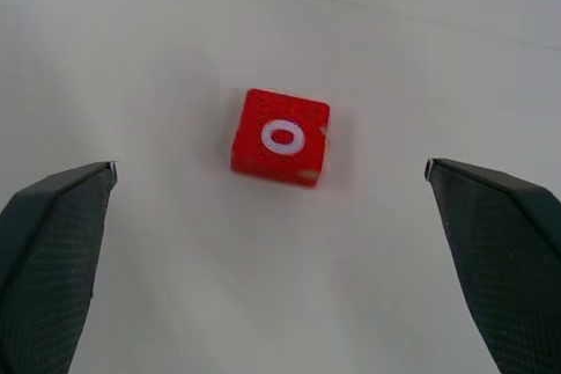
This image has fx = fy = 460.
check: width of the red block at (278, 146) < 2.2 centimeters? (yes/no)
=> No
